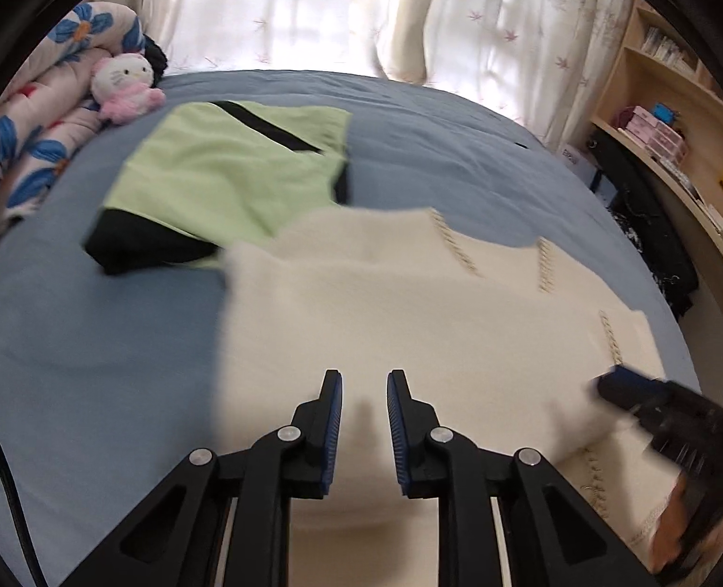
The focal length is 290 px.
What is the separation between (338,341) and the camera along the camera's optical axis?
0.185m

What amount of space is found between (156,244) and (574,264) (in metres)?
0.507

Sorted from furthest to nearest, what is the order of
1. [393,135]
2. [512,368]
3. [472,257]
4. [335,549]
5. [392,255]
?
[393,135] → [472,257] → [392,255] → [512,368] → [335,549]

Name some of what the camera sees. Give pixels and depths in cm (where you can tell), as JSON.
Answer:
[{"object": "curtains", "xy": [455, 29]}, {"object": "cream sweater", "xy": [408, 317], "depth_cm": 20.2}]

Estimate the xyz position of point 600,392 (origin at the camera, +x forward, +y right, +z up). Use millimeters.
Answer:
(134, 157, -62)

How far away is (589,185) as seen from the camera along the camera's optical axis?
90.4cm

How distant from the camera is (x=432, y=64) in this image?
32.58 inches

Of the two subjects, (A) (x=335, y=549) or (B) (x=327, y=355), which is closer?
(A) (x=335, y=549)

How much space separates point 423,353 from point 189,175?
278 millimetres

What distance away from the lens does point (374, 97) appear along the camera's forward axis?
61.9cm

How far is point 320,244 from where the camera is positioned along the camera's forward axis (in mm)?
222

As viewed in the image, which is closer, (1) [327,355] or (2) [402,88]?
(1) [327,355]

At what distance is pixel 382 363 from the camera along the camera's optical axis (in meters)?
0.180

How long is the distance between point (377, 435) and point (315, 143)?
32.9cm

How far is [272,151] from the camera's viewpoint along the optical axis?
285 mm

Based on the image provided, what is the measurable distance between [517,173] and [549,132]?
2.668 feet

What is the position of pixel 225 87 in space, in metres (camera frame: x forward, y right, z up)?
(0.557, -0.353, 0.546)

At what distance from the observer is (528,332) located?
0.221m
